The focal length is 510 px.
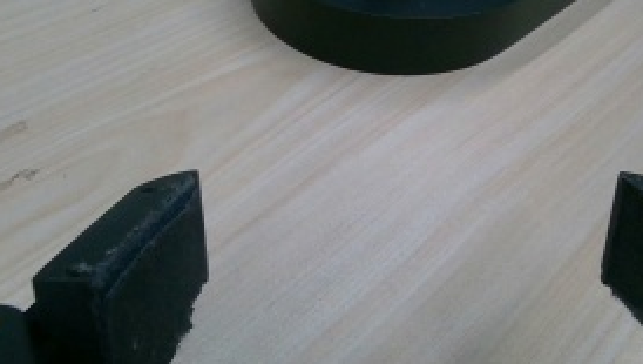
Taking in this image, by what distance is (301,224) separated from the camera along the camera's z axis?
183 mm

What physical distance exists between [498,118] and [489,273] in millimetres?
75

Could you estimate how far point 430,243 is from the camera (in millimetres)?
176

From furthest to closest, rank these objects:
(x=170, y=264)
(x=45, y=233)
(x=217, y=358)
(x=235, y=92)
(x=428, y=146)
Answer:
(x=235, y=92) > (x=428, y=146) > (x=45, y=233) > (x=217, y=358) > (x=170, y=264)

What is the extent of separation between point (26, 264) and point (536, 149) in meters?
0.190

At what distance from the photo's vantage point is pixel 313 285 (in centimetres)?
16.8

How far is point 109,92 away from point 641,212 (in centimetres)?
20.8

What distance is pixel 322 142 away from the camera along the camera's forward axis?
8.11 inches

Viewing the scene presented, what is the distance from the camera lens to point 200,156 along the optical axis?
0.203 metres

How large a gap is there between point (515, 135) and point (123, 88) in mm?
169

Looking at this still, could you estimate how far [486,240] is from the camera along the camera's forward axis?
0.577 ft

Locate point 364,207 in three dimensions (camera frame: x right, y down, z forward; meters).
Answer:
(0.016, 0.009, 0.186)

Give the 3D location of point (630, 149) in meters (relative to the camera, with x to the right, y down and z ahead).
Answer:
(0.128, -0.014, 0.200)

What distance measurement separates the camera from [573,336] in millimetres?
154

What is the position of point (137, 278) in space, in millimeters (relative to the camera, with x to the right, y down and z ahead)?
(-25, 13, 72)

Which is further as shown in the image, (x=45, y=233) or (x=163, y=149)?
(x=163, y=149)

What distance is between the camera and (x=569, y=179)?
191 mm

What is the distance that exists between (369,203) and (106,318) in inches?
5.11

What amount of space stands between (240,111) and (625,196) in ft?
0.530

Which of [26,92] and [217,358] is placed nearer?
[217,358]

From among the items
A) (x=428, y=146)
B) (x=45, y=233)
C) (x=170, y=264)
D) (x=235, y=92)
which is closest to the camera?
(x=170, y=264)

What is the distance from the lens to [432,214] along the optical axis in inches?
7.22

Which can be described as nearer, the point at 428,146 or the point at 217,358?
the point at 217,358
